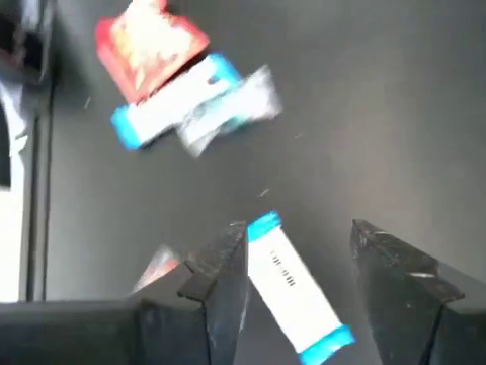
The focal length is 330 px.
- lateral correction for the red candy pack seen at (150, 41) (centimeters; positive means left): 10.2
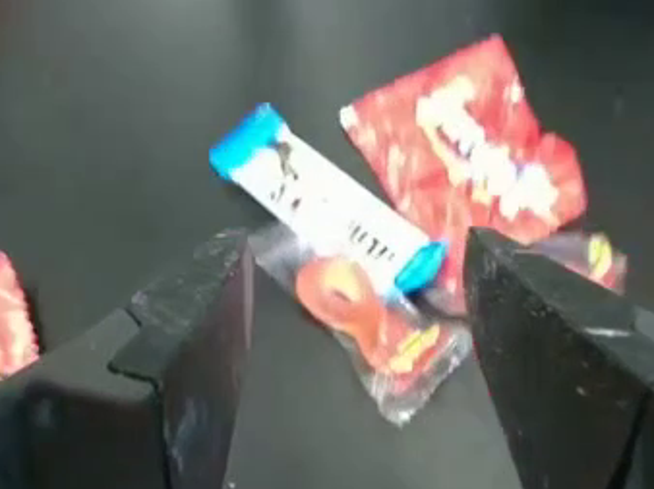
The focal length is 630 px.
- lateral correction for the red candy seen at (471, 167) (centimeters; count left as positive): -5.2
